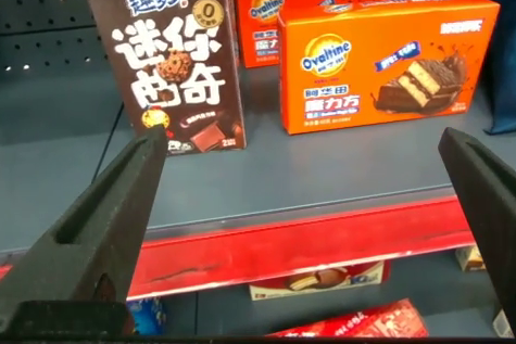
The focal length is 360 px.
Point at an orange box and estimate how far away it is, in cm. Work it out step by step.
Pixel: (382, 56)
Edge pixels: (281, 72), (485, 53)
Span in the image = √((485 − 281)² + (72 − 53)²) = 205 px
True span ≈ 17.3 cm
Distance = focal length × true span / span in the image = 360 × 17.3 / 205 = 30.4 cm
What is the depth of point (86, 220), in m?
0.082
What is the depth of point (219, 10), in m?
0.232
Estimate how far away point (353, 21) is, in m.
0.261
